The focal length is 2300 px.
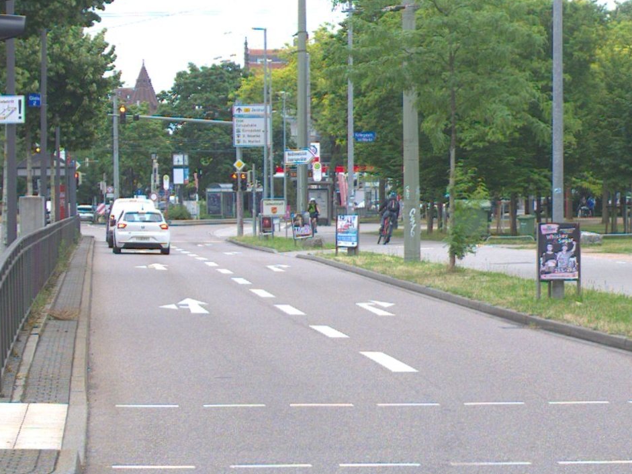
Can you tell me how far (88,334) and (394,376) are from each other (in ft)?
14.1

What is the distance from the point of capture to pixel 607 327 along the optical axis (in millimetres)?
27807

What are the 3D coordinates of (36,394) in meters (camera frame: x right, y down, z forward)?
(-2.20, 1.24, 18.19)

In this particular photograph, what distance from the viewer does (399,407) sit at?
1776 centimetres

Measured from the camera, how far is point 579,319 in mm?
29548

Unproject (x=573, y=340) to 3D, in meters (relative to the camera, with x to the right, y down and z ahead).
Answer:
(2.95, 1.18, 26.24)

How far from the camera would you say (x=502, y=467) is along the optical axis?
13758 mm

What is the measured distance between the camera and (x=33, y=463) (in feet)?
41.8

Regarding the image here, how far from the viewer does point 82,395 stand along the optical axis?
18230mm

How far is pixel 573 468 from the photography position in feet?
44.9

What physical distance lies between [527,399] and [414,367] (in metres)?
3.31

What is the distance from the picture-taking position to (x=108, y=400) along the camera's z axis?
17992 millimetres

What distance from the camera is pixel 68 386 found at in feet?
61.2

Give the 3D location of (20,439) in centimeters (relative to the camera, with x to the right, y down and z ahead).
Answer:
(-192, 131, 1504)
